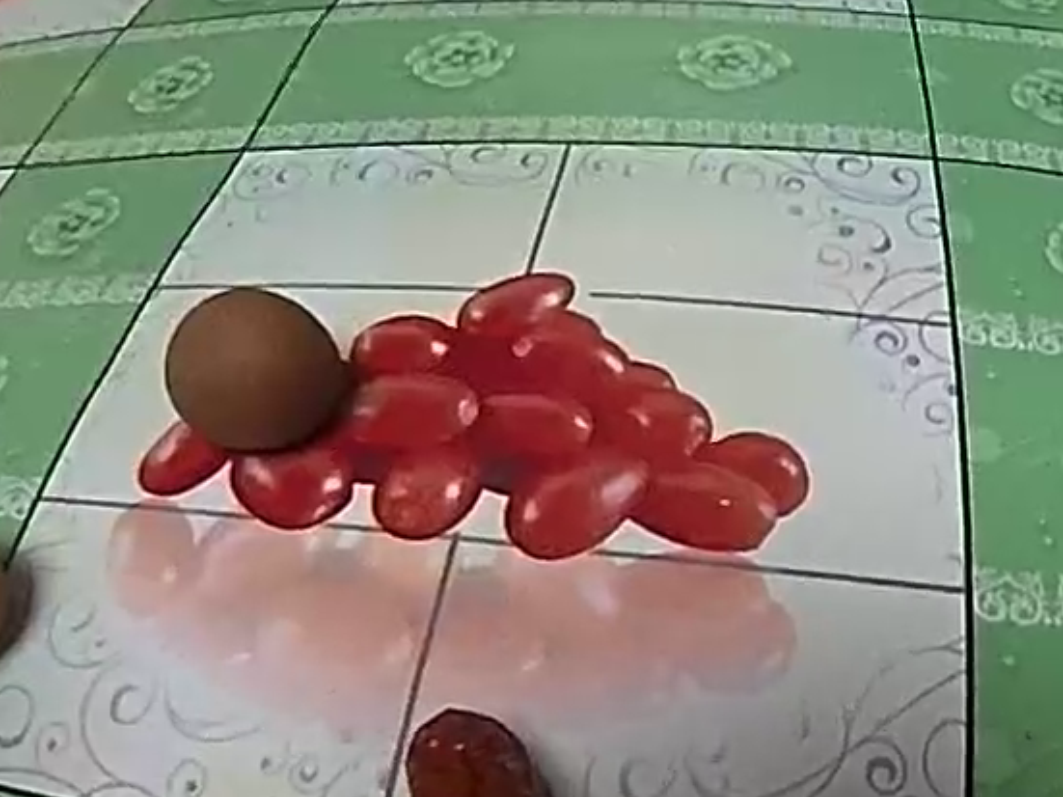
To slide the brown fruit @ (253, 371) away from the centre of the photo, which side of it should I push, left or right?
right

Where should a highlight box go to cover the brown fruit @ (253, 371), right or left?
left

